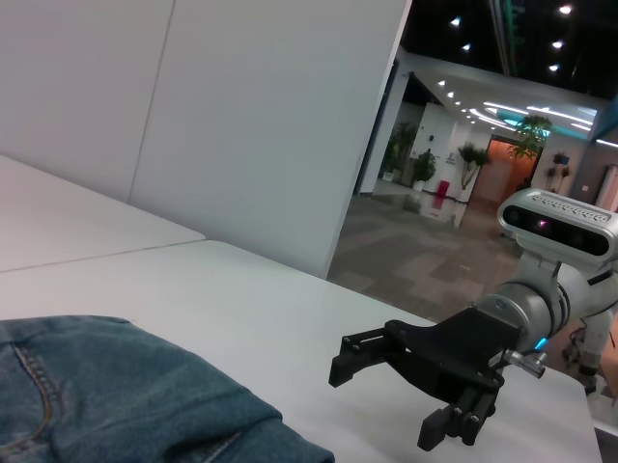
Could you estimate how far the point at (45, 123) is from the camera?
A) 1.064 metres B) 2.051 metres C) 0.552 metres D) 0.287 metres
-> A
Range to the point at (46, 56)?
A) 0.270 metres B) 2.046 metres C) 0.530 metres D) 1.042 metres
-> D
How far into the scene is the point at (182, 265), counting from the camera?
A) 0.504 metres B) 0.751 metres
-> B
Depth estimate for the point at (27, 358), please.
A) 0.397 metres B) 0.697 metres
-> A
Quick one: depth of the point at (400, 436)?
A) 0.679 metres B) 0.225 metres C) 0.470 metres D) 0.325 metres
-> C
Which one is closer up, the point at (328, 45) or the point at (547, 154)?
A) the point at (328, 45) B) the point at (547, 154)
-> A
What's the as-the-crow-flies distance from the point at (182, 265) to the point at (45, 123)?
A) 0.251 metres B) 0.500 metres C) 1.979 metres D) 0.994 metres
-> B
